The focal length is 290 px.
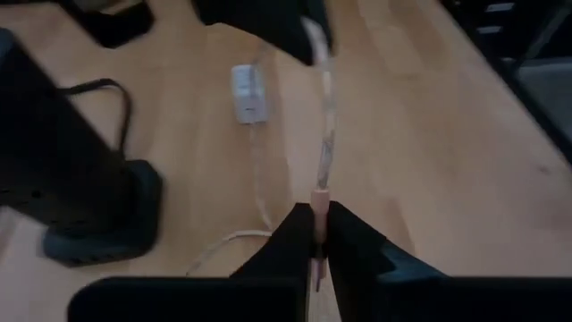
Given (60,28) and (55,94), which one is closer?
(55,94)

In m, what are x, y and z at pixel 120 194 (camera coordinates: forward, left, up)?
(0.205, 0.119, -0.022)

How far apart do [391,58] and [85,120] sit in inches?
12.71

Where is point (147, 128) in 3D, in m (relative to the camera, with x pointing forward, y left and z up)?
(0.299, 0.145, 0.037)

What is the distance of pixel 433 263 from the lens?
0.215m

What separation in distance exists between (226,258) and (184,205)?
2.41 inches

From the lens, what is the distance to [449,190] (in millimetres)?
249

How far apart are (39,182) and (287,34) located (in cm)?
15.1

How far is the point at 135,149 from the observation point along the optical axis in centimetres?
28.3

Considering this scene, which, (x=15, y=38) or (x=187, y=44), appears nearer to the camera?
(x=15, y=38)

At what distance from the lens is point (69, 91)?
330mm

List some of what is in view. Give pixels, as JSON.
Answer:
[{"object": "pale braided charger cable", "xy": [326, 144]}]

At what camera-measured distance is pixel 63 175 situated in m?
0.160

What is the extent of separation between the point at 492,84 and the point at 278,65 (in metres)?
0.245

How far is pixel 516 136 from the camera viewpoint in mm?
279

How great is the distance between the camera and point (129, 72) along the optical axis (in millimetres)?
353

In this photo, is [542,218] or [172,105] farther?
[172,105]

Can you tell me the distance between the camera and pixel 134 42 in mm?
388
